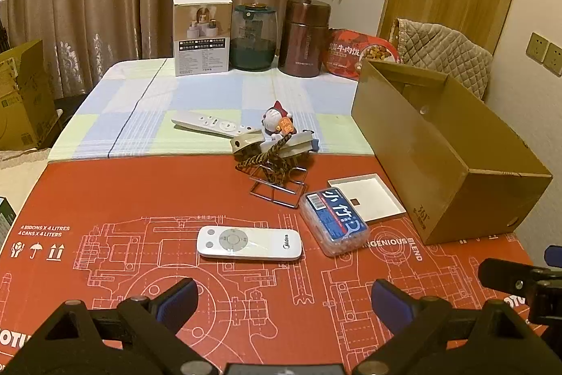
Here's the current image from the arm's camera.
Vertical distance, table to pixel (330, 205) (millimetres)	30
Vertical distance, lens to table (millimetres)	288
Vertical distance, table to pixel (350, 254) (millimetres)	0
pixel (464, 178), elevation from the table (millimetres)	121
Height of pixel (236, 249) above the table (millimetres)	15
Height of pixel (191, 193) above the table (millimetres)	0
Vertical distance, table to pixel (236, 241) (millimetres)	16
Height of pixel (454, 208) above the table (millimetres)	72
